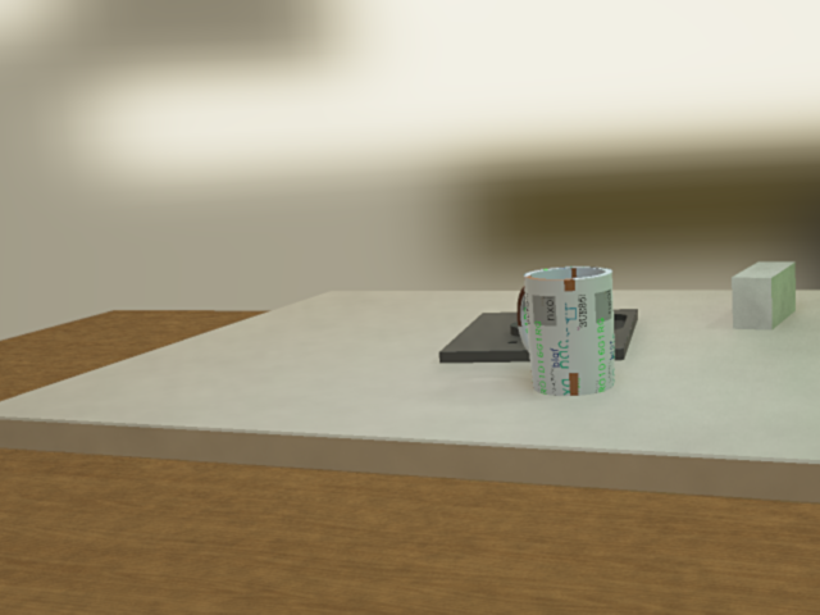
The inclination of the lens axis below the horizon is 9 degrees.
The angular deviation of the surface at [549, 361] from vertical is 2 degrees.
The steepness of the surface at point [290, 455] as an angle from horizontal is 90 degrees.
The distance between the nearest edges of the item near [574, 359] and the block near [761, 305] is 23.3 cm.
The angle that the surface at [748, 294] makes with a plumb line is 0 degrees.
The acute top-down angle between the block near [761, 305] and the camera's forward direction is 33 degrees.
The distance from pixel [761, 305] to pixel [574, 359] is 30.5 cm.
